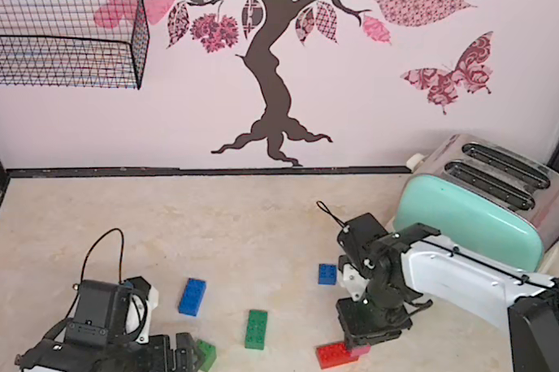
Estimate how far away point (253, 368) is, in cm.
95.7
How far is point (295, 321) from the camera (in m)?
1.017
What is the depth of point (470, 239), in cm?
93.8
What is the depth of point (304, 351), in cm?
97.7
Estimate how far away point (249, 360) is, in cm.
96.0
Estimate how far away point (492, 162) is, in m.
1.003
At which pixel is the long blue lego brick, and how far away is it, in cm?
(192, 303), 101.4 cm
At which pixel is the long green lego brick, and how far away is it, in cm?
(255, 320), 100.0 cm
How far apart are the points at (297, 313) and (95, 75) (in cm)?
51.2
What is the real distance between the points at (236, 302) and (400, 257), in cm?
40.7
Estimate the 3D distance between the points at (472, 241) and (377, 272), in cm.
28.1
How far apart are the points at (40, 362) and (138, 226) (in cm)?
56.5
